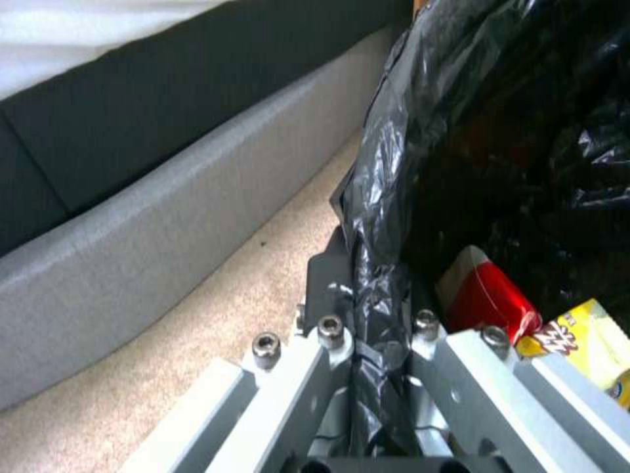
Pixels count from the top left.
Input: What is the depth value of the spot at pixel (x=92, y=287)?
A. 47.0cm
B. 162.3cm
C. 301.7cm
D. 87.3cm
Output: A
Input: Camera distance of the spot at pixel (x=62, y=237)?
A. 86.6cm
B. 42.8cm
C. 354.0cm
D. 175.1cm
Output: B
Input: Tell me which of the spot at pixel (x=252, y=87) and the spot at pixel (x=415, y=54) is more distant from the lens.
A. the spot at pixel (x=415, y=54)
B. the spot at pixel (x=252, y=87)
Output: B
Input: How far does the spot at pixel (x=74, y=32) lie from the point of view of this shot?
A. 17.2cm
B. 34.1cm
C. 24.2cm
Output: B
